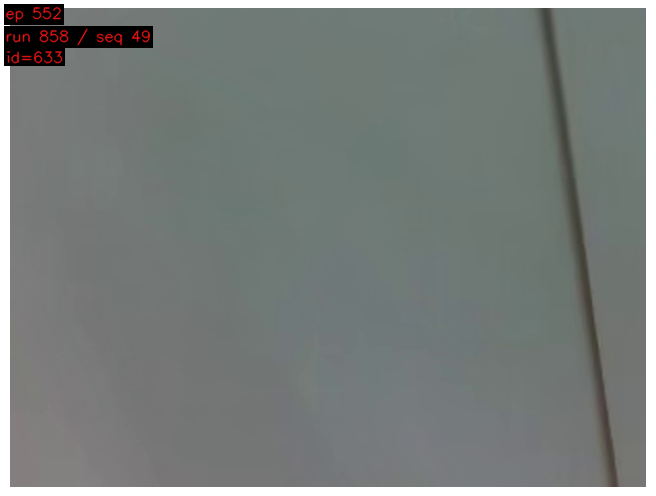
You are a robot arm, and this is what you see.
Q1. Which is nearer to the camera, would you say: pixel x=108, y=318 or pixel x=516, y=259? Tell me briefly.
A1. The closer one is pixel x=516, y=259.

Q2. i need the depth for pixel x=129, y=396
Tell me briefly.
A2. I'd estimate 52.4 cm.

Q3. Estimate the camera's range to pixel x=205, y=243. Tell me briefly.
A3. It's 47.0 cm away.

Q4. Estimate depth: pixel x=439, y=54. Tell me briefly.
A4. About 38.1 cm from the camera.

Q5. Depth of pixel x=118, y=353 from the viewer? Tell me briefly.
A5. Approximately 52.0 cm.

